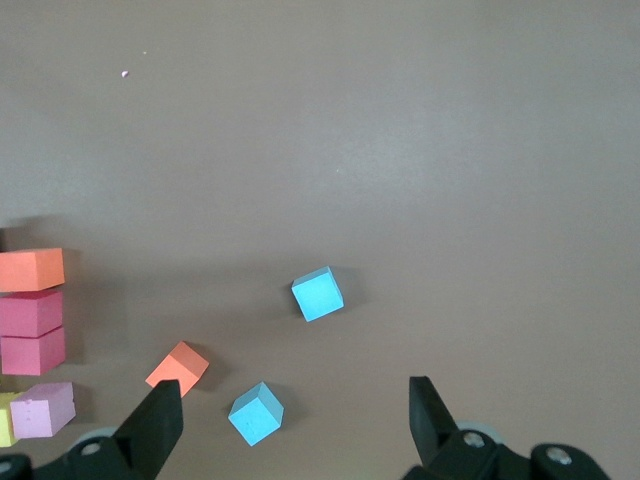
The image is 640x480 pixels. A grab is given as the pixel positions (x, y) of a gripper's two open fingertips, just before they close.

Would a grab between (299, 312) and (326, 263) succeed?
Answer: Yes

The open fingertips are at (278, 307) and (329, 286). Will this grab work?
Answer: No

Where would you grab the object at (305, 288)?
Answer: [[294, 302], [342, 281]]

